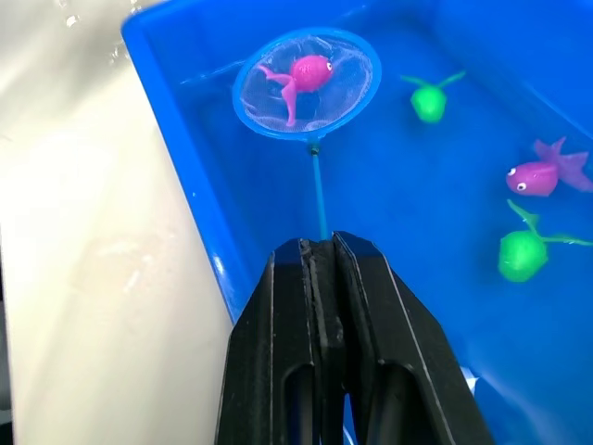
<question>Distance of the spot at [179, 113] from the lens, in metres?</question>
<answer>0.182</answer>
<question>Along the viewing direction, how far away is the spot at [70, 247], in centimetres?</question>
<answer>22.1</answer>
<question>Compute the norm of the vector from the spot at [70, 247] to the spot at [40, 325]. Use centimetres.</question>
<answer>4.8</answer>
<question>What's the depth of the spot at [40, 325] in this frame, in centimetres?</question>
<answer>19.8</answer>
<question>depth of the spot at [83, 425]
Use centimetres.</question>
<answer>17.3</answer>
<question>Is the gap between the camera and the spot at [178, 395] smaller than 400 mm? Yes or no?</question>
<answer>yes</answer>
